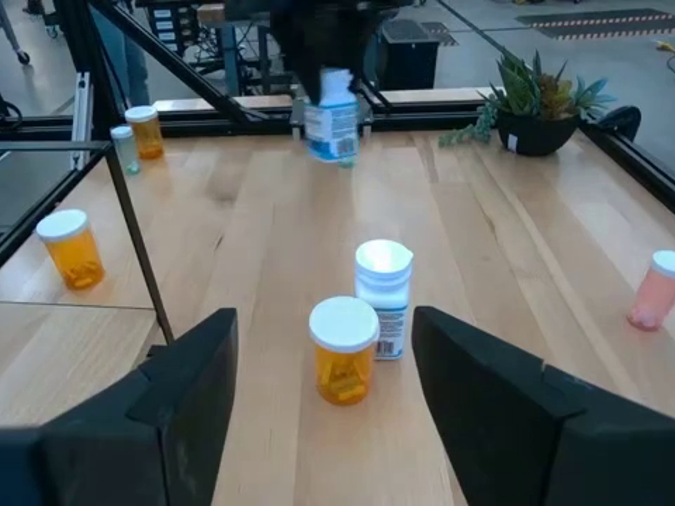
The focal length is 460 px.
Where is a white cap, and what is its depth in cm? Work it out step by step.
Position in the image: (345, 321)
Endpoints: (310, 324), (378, 324)
Apparent size = 378 − 310 = 68 px
Real size ≈ 4.4 cm
Distance from the camera = focal length × real size / apparent size = 460 × 4.4 / 68 = 29.8 cm
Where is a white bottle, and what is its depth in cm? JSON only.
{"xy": [384, 297], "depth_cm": 31.5}
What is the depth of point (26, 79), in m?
3.475
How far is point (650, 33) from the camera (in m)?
4.182
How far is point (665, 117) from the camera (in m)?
2.998
